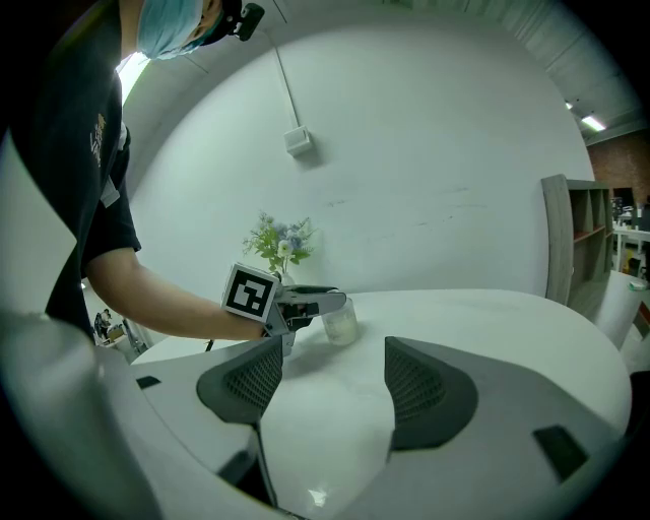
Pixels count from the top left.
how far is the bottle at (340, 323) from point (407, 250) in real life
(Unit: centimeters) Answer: About 35.8 cm, straight-line.
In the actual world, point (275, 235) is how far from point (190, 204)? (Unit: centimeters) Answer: They're about 75.0 cm apart.
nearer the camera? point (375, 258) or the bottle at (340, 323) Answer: Should be the bottle at (340, 323).
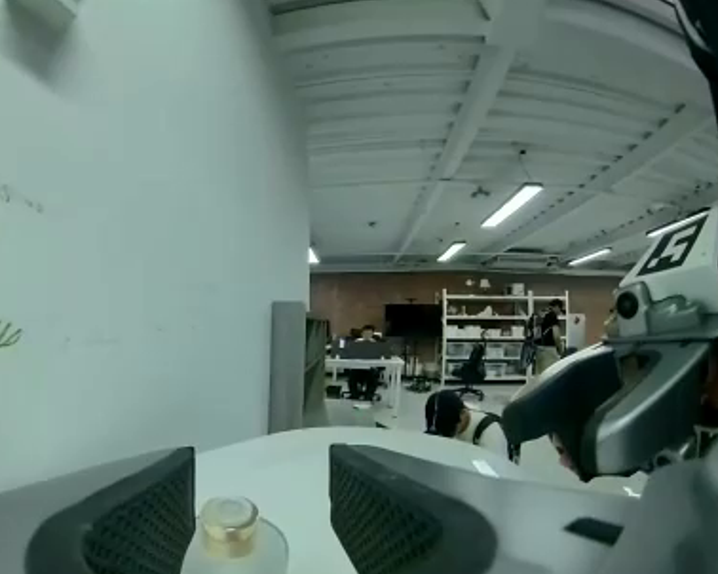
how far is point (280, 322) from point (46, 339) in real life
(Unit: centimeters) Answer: About 94.4 cm, straight-line.
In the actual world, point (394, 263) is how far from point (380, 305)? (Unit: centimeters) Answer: They're about 77.2 cm apart.
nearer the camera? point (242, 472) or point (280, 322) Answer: Should be point (242, 472).
